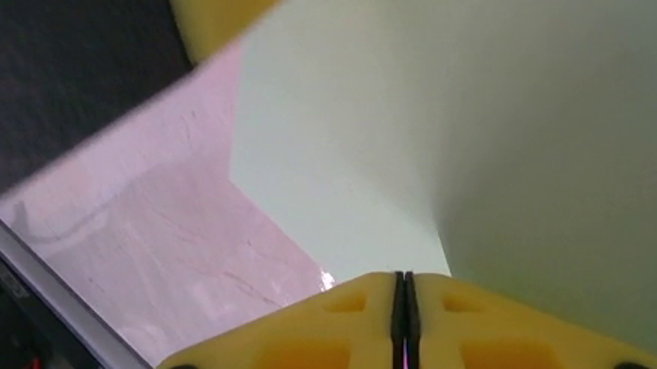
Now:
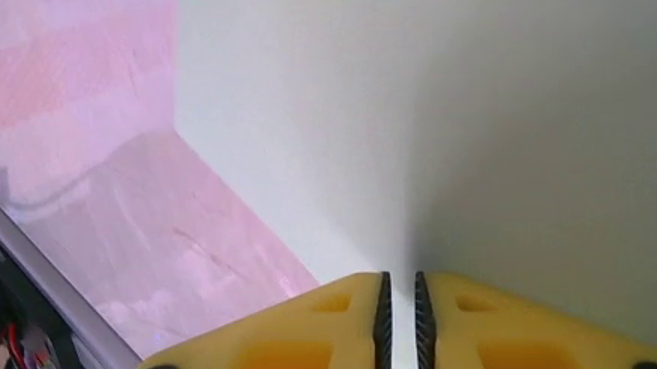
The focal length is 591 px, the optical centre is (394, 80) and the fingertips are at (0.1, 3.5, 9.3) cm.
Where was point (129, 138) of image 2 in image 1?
[154, 167]
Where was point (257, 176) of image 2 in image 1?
[295, 208]
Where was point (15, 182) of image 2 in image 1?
[33, 215]
